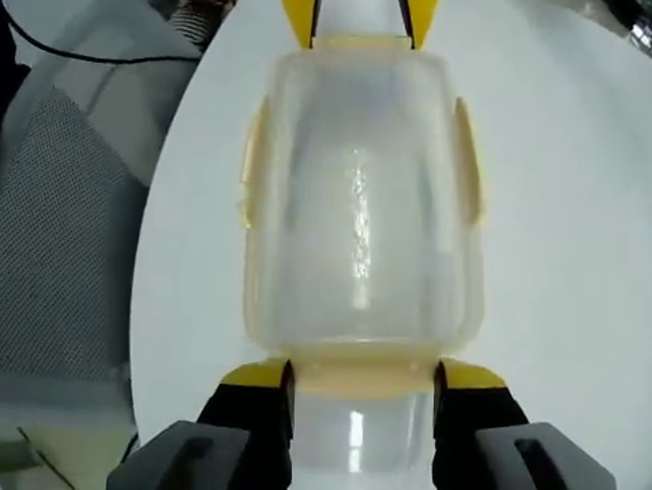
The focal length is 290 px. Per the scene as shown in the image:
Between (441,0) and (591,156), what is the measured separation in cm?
30.0

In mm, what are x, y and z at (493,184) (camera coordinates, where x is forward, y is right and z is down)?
(207, 137, -49)

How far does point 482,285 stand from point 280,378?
0.531 feet

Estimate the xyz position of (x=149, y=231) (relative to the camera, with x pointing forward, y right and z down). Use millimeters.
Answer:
(231, -164, -11)

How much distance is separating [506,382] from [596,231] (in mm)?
170

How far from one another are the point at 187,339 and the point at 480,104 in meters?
0.335

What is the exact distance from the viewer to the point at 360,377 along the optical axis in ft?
0.373

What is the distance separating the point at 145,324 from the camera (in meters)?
0.211

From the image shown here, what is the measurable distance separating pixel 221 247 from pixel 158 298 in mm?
75

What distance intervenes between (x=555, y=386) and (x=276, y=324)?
0.743 feet

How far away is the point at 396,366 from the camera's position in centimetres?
11.2

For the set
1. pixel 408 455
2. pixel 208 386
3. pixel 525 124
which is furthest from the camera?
pixel 525 124

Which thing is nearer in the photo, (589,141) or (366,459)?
(366,459)

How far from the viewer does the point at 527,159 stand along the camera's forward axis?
0.686 feet

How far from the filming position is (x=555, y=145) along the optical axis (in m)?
0.209

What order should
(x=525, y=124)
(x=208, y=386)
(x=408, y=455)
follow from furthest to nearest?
1. (x=525, y=124)
2. (x=208, y=386)
3. (x=408, y=455)

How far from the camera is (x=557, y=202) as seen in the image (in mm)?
196

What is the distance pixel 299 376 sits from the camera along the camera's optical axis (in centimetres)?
11.5

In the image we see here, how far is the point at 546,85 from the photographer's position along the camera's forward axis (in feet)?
0.750

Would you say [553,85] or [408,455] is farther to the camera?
[553,85]

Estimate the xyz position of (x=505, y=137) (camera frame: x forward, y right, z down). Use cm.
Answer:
(21.6, 16.4, -10.0)

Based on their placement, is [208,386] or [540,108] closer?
[208,386]

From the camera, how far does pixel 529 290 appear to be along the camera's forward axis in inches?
7.20
